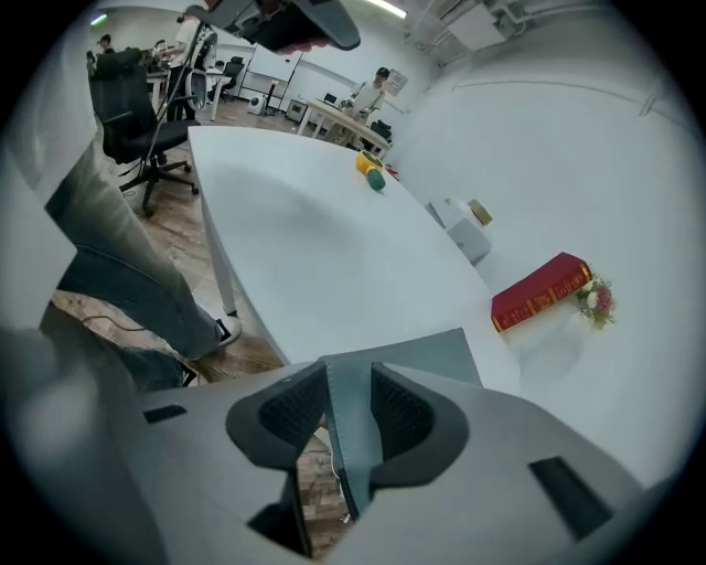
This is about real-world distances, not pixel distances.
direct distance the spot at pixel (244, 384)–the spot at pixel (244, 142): 0.372 m
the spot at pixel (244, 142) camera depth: 0.222 m
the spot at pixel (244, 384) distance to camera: 0.065 m
